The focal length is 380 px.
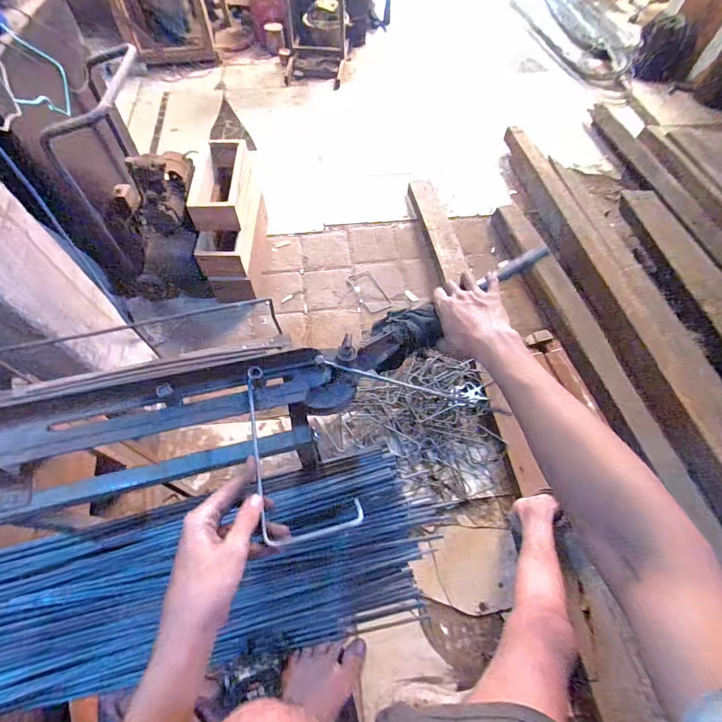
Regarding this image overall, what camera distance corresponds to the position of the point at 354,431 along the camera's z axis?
1226mm

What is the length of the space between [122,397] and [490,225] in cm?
168.8

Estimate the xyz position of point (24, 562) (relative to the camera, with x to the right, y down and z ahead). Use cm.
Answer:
(-46.9, 28.1, 52.6)

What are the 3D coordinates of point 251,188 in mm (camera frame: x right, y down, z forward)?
(-421, -661, 1448)

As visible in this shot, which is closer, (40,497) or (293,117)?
(40,497)

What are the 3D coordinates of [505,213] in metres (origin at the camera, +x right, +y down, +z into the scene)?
(0.622, -0.637, 1.625)

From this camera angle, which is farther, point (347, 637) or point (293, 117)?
point (293, 117)

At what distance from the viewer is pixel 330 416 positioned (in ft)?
4.034

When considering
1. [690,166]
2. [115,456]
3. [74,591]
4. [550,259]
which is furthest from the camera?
[690,166]

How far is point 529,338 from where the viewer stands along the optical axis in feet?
4.641

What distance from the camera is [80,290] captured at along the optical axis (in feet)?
2.925

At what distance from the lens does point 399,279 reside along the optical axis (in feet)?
5.096

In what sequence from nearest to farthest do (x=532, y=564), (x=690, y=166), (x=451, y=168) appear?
(x=532, y=564) < (x=690, y=166) < (x=451, y=168)

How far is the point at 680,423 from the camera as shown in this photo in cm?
131.5

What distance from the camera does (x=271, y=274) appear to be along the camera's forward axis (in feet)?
5.025

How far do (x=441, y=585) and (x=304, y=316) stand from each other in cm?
99.6

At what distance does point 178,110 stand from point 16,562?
2.414 meters

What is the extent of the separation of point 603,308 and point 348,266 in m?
1.048

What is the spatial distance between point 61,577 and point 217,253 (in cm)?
105.3

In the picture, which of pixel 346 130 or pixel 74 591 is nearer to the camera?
pixel 74 591

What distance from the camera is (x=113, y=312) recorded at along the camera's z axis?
0.997 m

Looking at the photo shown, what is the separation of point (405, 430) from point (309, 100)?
2265 mm

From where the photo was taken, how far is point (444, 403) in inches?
49.19
